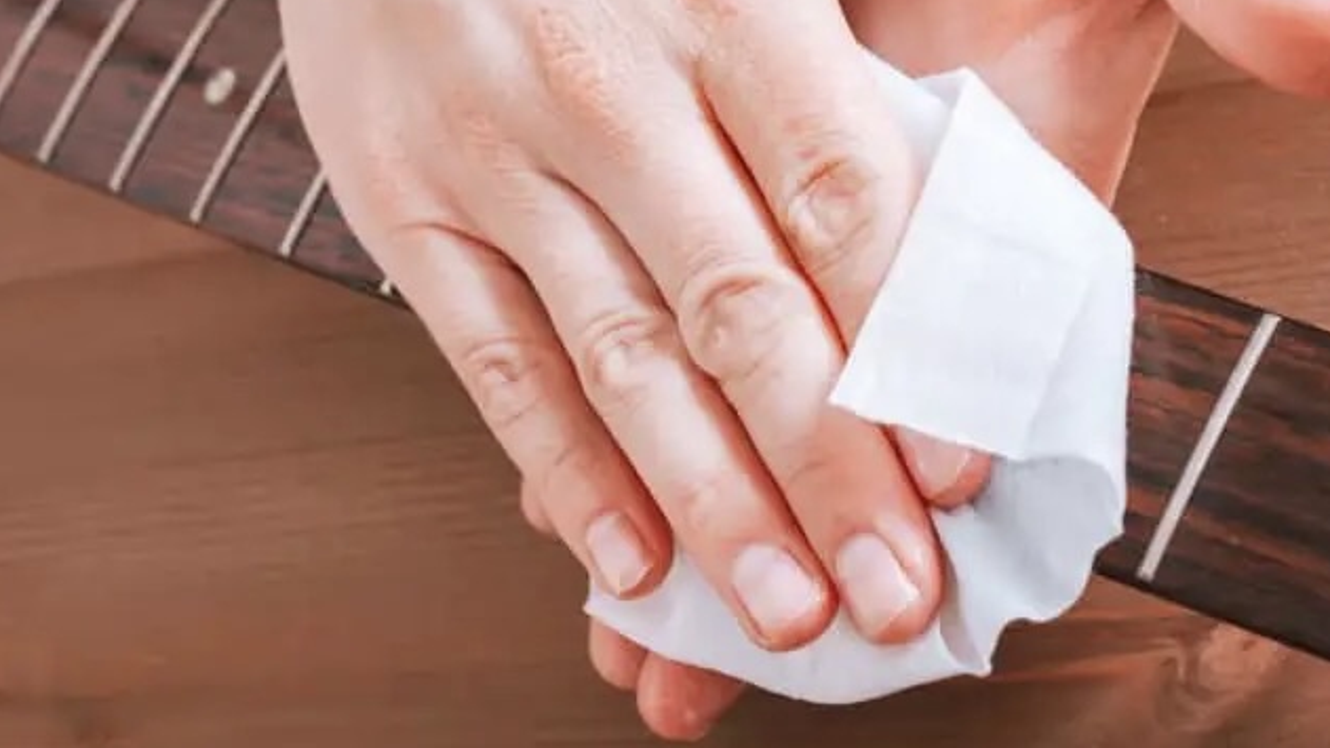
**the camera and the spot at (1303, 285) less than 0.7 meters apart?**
yes

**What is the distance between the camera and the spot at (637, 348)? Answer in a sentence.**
The spot at (637, 348) sits 42.1 centimeters from the camera.

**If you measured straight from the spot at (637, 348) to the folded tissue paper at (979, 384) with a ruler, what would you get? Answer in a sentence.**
The distance separating the spot at (637, 348) and the folded tissue paper at (979, 384) is roughly 6.4 centimeters.

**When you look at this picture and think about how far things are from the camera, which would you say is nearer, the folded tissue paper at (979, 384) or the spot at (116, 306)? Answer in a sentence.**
The folded tissue paper at (979, 384) and the spot at (116, 306) differ in depth, and the closer of them is the folded tissue paper at (979, 384).

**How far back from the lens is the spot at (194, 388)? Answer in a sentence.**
Measured from the camera, the spot at (194, 388) is 53.0 centimeters away.

